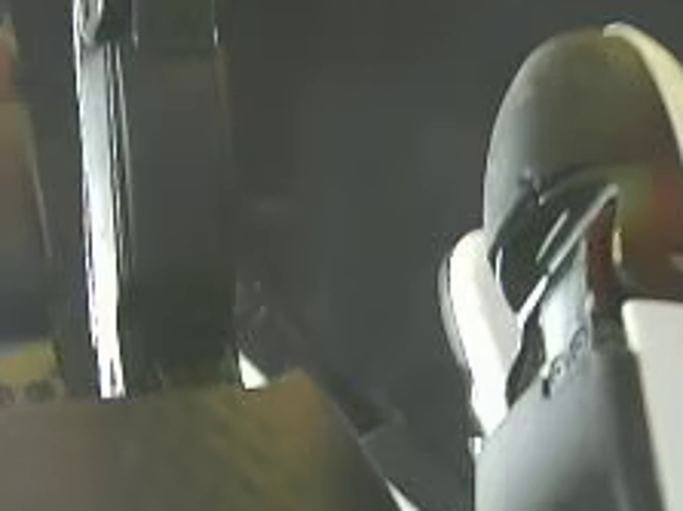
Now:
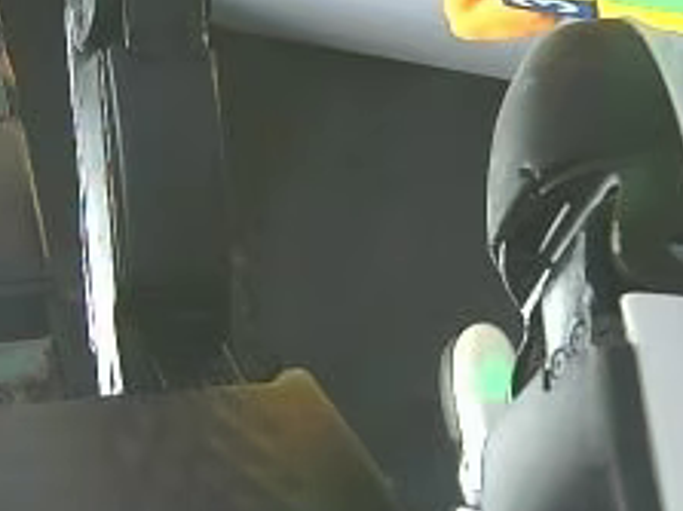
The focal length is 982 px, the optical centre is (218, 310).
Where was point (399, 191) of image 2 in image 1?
[447, 90]
